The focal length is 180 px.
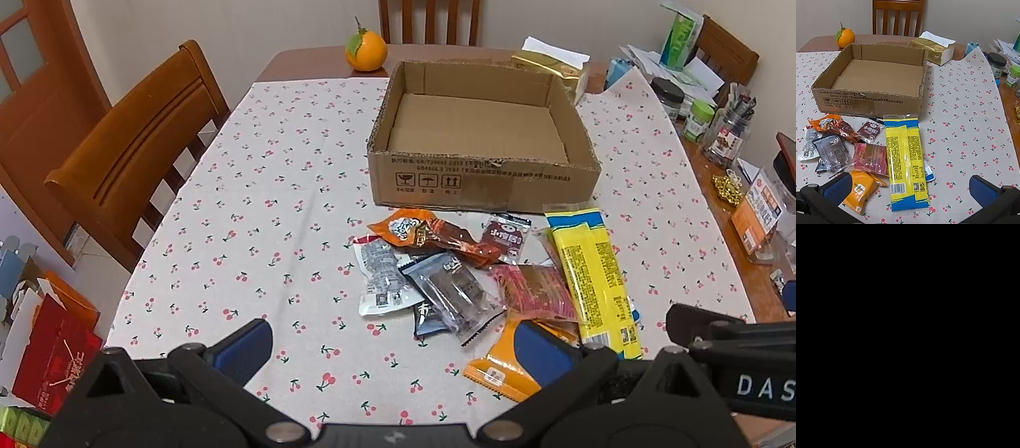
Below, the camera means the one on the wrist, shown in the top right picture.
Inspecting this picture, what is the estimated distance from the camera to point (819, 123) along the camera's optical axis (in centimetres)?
38.8

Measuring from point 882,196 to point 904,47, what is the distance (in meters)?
0.433

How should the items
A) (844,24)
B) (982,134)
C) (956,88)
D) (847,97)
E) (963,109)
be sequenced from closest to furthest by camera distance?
(847,97) < (982,134) < (963,109) < (956,88) < (844,24)

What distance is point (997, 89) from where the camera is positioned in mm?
509

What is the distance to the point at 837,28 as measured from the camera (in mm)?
1368

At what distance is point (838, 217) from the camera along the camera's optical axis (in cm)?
5.7

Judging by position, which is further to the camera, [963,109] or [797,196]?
[963,109]

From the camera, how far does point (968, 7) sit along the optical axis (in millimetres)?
1181

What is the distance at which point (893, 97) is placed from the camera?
37.0 centimetres

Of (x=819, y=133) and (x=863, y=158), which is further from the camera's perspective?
(x=819, y=133)

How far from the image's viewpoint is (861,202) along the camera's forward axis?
26.8cm

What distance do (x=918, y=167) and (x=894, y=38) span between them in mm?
620

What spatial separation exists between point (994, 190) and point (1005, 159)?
333mm

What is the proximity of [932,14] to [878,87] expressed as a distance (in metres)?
1.078

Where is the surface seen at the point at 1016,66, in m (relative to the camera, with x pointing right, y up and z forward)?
(0.379, 0.171, 0.545)

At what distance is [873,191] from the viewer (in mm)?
303

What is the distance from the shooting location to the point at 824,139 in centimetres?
34.0

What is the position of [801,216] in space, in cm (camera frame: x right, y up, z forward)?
(-4.1, -3.8, 5.2)

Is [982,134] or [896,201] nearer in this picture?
[896,201]

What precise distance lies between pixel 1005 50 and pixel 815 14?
59.96 inches

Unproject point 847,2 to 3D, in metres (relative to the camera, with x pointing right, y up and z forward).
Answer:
(-0.481, 0.887, 1.202)

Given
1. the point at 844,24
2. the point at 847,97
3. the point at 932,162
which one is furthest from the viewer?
the point at 844,24

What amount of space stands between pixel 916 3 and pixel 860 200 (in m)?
1.295
